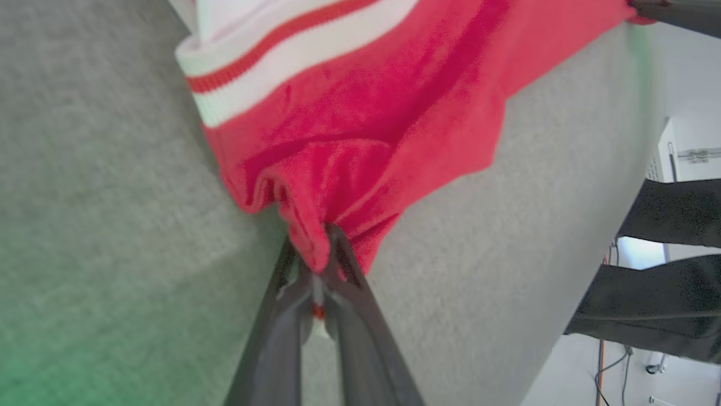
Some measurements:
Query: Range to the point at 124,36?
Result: 0.08 m
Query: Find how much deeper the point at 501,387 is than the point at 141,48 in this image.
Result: 0.13 m
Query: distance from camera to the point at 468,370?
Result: 0.19 m
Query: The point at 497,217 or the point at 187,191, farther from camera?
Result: The point at 497,217
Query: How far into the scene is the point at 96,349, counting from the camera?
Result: 0.08 m
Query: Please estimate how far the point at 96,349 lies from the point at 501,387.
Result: 0.21 m
